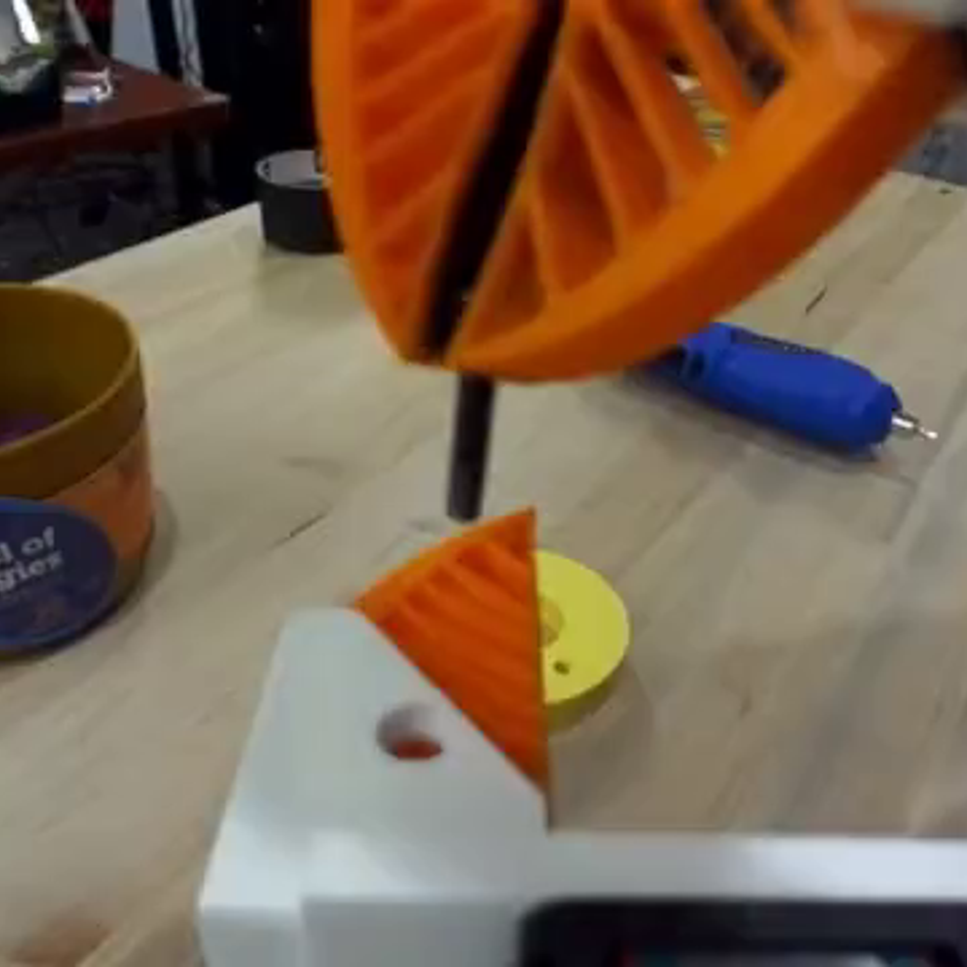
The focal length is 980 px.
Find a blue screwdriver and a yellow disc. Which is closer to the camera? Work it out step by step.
Blue screwdriver: at (783, 385), depth ~ 51.8 cm
Yellow disc: at (581, 608), depth ~ 39.4 cm
Comparison: 39.4 < 51.8
Closer to the camera: yellow disc
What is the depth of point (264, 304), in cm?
64.2
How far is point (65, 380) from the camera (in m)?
0.43
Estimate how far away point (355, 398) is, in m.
0.55
